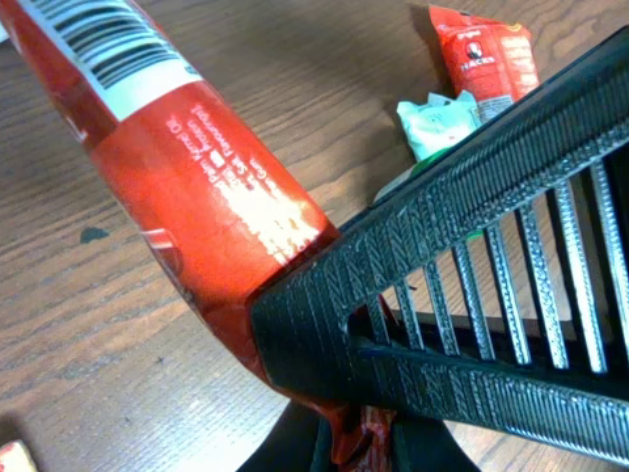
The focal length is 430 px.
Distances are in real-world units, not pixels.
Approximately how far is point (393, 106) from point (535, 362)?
360 millimetres

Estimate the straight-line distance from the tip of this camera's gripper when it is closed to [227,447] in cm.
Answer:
22.3

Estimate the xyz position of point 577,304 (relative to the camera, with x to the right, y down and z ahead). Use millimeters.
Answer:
(37, 10, 57)

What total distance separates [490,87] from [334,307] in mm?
389

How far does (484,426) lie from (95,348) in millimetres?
268

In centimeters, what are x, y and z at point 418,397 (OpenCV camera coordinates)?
(1.6, 2.4, 6.2)

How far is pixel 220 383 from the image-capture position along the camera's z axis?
29.0 centimetres

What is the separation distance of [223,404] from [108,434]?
67 millimetres

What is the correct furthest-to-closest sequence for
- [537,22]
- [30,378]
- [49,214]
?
1. [537,22]
2. [49,214]
3. [30,378]

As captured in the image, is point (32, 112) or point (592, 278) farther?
point (32, 112)

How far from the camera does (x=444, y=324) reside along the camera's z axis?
67 millimetres

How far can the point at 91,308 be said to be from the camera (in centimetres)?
27.7

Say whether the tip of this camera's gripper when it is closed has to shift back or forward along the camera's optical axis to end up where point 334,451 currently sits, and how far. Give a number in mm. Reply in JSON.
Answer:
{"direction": "back", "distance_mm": 26}

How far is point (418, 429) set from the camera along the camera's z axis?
2.50 inches

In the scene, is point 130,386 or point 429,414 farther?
point 130,386

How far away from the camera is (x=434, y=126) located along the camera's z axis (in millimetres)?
361

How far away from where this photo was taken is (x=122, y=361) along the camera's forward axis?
275 millimetres

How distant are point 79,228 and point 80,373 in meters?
0.089

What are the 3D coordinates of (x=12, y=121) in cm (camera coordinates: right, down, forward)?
(-19.1, -7.3, 28.7)

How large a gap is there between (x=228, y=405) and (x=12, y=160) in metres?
0.207

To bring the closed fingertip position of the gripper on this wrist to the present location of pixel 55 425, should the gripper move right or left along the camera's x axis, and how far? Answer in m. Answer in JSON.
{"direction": "left", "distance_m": 0.156}

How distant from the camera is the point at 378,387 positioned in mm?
65

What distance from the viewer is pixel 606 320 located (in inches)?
2.22

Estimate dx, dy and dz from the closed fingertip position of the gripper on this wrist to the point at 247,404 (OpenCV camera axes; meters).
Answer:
(-0.053, 0.080, 0.197)

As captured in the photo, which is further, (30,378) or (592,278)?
(30,378)

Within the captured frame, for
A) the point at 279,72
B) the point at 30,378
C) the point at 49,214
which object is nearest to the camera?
the point at 30,378

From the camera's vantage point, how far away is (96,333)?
0.899 feet
